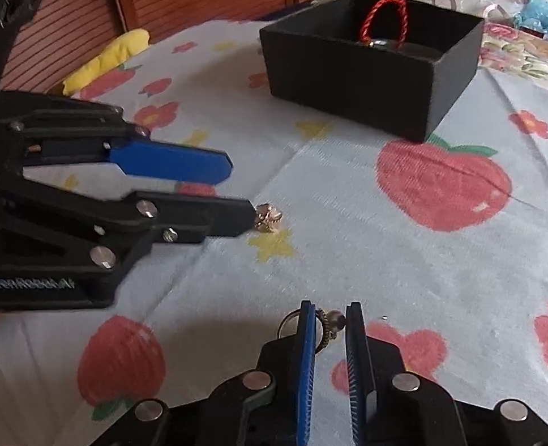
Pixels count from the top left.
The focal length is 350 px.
How much farther into the scene does the yellow cushion at x=112, y=58 lie than the point at x=110, y=412 (centimeters)? Format: JSON
Answer:
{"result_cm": 44.8}
How far does the camera sit from the point at x=525, y=426 (centimeters)? Format: JSON
Answer:
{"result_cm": 5.0}
what is distance of the point at x=436, y=404 to the camera
[centimeters] Format: JSON
Answer:
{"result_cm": 6.4}
Can you tell how much farther the camera is from the point at x=238, y=25 than from the point at x=135, y=226 (centimeters)? Format: JSON
Answer:
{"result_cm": 30.4}
the point at x=262, y=150 or the point at x=93, y=366 nearer to camera
Format: JSON
Answer:
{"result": "point at x=93, y=366"}
